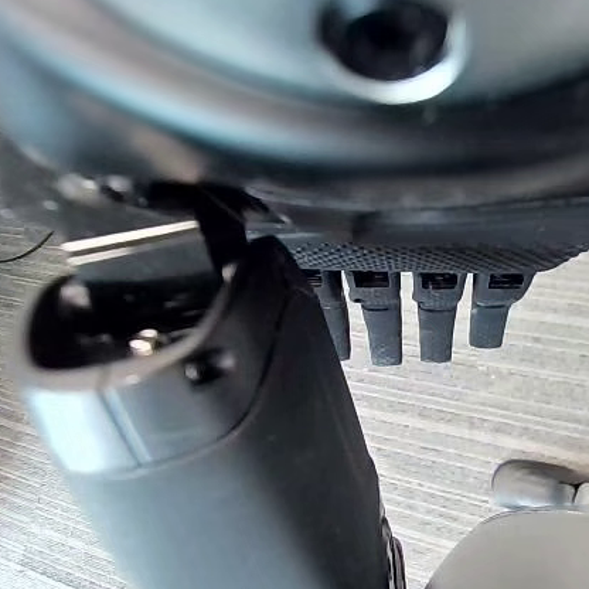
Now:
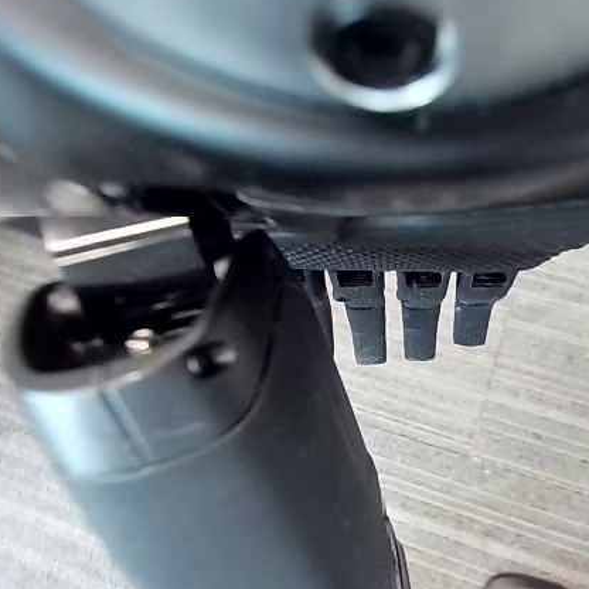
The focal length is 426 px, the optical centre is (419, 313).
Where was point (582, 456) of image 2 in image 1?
[581, 351]
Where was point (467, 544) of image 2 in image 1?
[480, 440]
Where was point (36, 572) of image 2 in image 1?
hidden
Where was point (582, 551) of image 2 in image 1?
[587, 436]
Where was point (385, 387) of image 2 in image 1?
hidden
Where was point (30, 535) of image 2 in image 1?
hidden
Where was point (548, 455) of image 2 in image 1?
[548, 354]
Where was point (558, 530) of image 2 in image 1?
[563, 419]
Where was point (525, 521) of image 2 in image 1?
[532, 415]
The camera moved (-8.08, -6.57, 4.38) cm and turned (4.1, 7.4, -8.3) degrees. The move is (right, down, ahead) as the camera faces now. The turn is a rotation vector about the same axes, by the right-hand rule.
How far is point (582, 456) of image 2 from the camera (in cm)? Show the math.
In image 1: (581, 351)
Lens distortion: small
Without the rotation = (581, 351) rotated by (-4.1, -7.4, 8.3) degrees = (513, 398)
Disparity in x = 513 - 582 = -69 px
Pixels from centre = 513 - 419 = 94 px
Depth = (focal length * move right - pixels from centre * move ahead) / disparity = (426 * (-8.08) - 94 * 4.38) / (-69) = (-3442.08 - 411.72) / (-69) = -3853.8 / (-69) = 55.9 cm
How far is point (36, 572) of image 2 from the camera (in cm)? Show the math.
In image 1: hidden, so can't triangulate
Depth by eye ~ 61.6 cm
